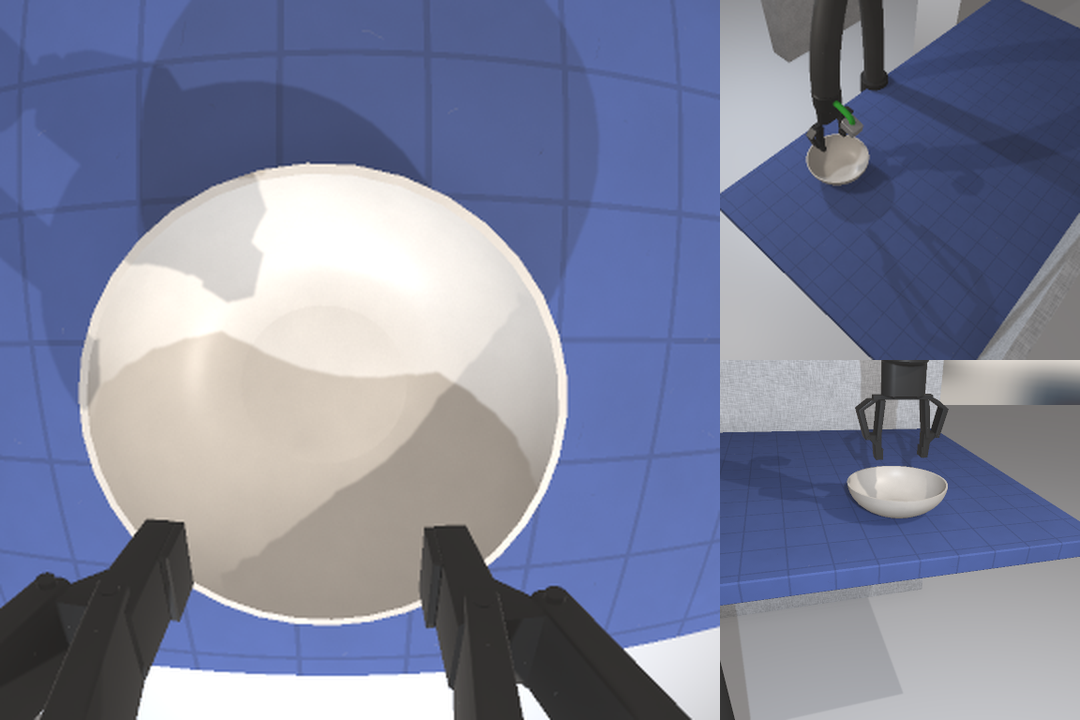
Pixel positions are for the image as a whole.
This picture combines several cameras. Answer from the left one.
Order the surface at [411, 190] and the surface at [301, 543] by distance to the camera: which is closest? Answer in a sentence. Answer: The closer one is the surface at [411, 190].
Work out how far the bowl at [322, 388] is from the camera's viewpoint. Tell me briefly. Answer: Depth: 216 millimetres.
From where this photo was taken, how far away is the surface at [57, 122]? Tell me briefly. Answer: 187 millimetres or so.
